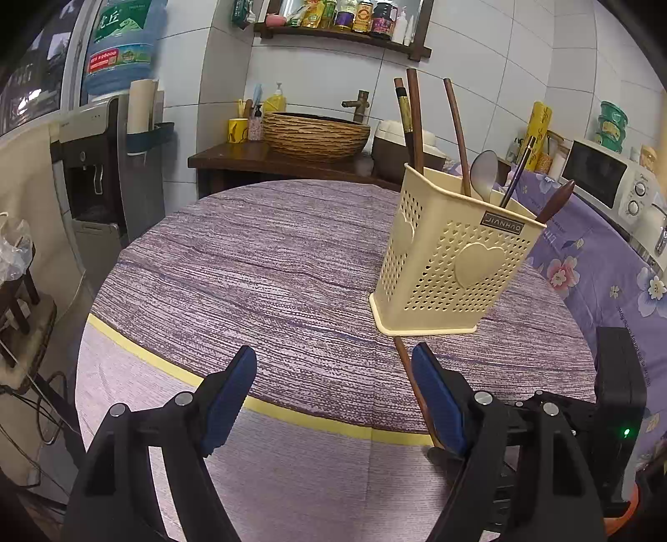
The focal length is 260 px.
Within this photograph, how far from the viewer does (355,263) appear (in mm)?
338

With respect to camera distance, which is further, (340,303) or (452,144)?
(452,144)

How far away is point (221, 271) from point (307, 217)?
0.19 meters

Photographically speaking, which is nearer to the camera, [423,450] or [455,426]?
[455,426]

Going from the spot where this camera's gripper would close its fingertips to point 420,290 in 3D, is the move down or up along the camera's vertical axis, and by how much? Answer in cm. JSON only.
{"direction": "up", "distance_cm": 2.5}

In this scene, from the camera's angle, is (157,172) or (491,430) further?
(157,172)

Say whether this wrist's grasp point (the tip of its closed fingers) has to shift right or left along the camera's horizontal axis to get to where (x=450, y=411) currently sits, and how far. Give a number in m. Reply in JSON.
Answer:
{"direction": "right", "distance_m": 0.039}

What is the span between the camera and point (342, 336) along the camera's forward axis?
23.8 cm

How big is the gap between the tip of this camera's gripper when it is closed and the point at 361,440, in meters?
0.09

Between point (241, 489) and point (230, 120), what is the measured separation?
1133 mm

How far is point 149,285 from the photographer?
9.15 inches

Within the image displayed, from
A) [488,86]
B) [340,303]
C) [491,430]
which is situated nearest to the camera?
[491,430]

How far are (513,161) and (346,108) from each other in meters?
0.85

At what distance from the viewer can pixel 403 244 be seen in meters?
0.21

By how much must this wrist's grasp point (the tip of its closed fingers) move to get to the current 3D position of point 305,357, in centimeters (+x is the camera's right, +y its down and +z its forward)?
(-2.4, 3.3, 8.3)

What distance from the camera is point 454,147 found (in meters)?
1.02

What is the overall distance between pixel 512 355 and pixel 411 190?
0.24 metres

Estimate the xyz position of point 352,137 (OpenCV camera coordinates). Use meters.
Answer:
(0.058, -0.444, 0.714)

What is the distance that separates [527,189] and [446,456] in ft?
3.58

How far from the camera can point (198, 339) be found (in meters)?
0.20

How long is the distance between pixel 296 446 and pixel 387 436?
0.07 m

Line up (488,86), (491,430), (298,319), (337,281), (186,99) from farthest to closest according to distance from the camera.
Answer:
1. (488,86)
2. (186,99)
3. (337,281)
4. (298,319)
5. (491,430)

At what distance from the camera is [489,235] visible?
0.588 ft

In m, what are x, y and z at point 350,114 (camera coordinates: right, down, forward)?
(0.073, -0.738, 0.969)

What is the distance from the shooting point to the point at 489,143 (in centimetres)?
97.5

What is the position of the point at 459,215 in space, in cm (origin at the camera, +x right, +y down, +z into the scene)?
(9.0, -4.6, 16.5)

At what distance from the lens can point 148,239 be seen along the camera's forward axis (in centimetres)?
28.9
